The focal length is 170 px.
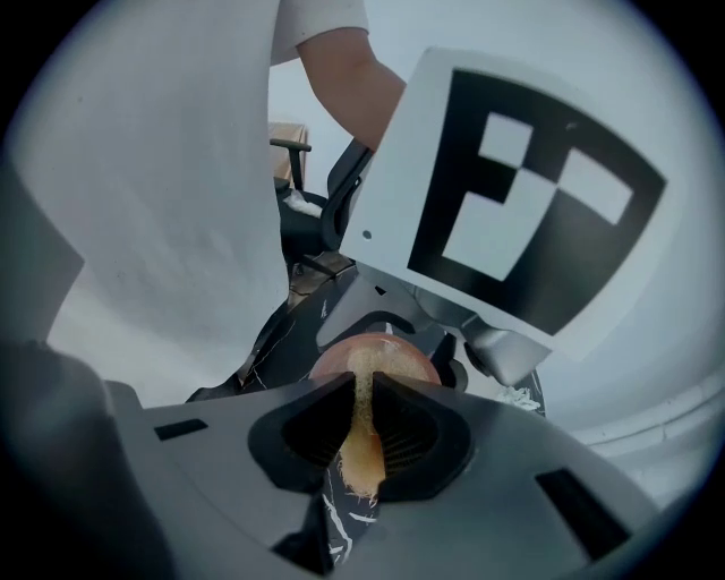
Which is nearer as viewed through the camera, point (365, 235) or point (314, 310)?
point (365, 235)

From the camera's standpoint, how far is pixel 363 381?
0.293 ft

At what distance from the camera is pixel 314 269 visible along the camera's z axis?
83.8 centimetres

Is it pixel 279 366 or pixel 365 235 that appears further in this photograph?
pixel 279 366

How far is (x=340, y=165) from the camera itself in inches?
24.02

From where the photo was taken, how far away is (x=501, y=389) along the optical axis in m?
0.271

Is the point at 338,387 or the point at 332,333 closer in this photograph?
the point at 338,387

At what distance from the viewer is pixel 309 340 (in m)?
0.269

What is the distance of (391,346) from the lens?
0.093 metres

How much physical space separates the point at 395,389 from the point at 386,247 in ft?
0.191

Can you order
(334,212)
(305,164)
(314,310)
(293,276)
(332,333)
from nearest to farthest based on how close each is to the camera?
(332,333)
(314,310)
(334,212)
(293,276)
(305,164)

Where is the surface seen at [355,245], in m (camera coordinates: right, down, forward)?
(-0.004, -0.018, 0.067)

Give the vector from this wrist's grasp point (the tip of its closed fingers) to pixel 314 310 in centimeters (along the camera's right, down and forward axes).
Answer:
(-8.3, -1.4, 19.3)

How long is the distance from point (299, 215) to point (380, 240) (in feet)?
2.687

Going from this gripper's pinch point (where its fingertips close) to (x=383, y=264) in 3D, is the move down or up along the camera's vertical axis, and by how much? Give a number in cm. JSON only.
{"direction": "up", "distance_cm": 6.3}

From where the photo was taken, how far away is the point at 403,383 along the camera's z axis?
0.070m

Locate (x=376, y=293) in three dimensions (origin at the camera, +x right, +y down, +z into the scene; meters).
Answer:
(0.008, 0.003, 0.111)

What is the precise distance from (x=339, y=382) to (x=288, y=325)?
227mm

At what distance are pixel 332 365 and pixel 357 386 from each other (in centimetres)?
1.8

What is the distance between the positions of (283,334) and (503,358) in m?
0.280

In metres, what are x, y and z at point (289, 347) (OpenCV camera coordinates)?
(-0.119, 0.092, 0.251)

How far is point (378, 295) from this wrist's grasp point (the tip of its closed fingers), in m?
0.052

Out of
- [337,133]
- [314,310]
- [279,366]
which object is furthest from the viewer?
[337,133]

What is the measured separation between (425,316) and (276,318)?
249mm

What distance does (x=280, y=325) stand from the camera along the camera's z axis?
0.869 ft

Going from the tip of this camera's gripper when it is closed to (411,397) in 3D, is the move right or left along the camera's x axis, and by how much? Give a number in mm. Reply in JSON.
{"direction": "right", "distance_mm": 25}

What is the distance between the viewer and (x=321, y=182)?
1.122 meters
